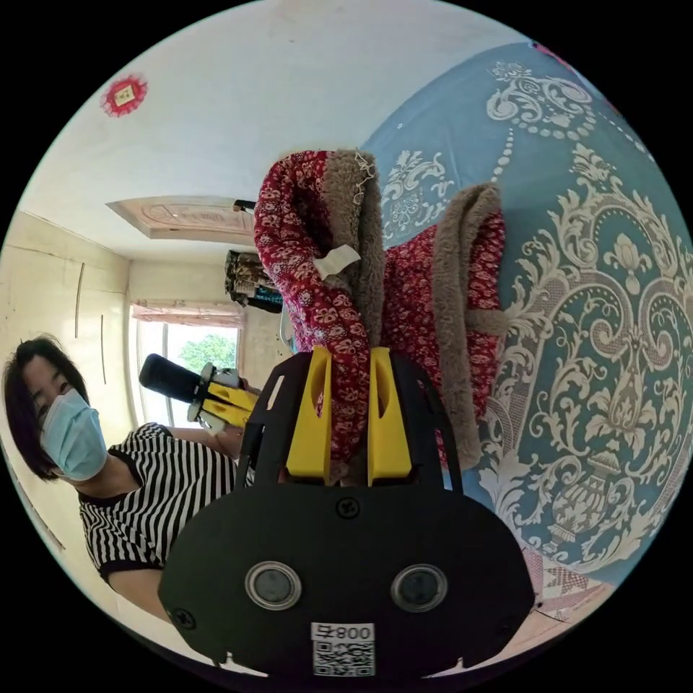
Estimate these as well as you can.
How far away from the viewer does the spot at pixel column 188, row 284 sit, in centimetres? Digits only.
209.8
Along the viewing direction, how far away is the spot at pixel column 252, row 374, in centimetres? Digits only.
267.2
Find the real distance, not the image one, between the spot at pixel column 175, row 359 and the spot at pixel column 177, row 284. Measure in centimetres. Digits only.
107.5
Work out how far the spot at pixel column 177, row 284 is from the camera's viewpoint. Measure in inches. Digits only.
80.0
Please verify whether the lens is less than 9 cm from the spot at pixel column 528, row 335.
No.
